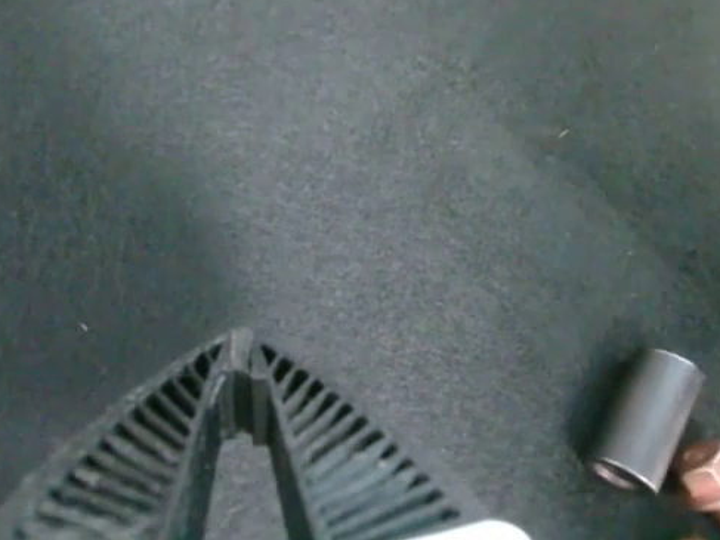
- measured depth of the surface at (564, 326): 181 mm
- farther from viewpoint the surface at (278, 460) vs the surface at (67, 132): The surface at (67, 132)
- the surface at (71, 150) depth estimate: 168 mm
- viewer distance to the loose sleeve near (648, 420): 168 mm
